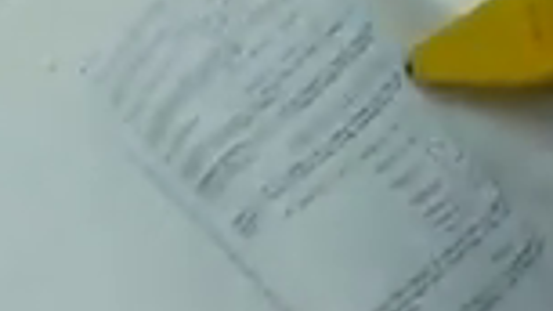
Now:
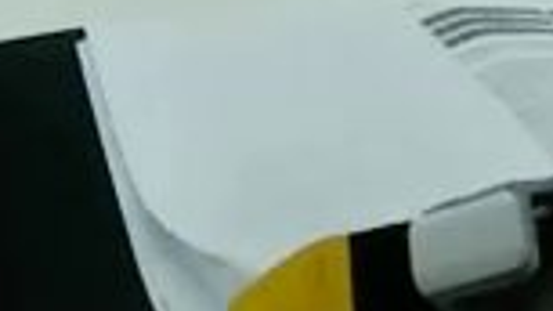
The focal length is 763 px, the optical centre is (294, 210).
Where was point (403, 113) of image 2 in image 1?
[59, 241]
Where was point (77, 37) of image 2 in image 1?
out of view
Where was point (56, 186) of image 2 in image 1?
out of view
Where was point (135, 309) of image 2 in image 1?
out of view
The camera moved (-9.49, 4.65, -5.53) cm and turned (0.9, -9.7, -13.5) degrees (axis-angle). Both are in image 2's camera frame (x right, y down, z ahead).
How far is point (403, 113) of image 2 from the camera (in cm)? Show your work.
Match in image 1: (59, 241)
Lens distortion: too large to triangulate
Estimated depth ≈ 35.7 cm
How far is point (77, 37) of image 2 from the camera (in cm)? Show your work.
Match in image 1: out of view, so can't triangulate
Estimated depth ≈ 40.1 cm
